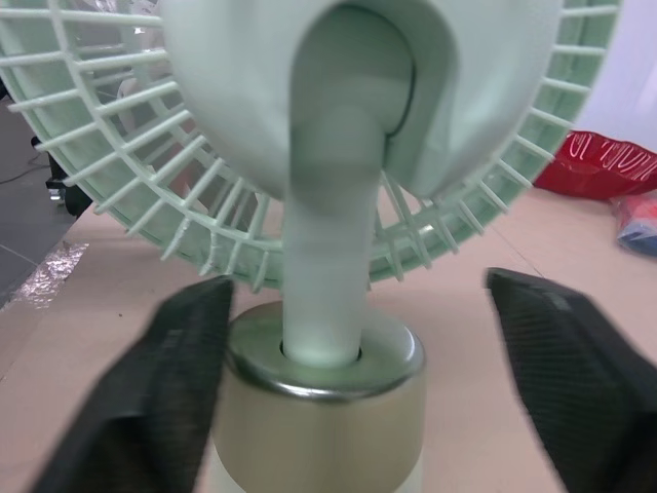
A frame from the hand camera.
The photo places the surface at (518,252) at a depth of 36 cm.
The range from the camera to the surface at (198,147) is 10 cm.
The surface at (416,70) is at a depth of 6 cm.
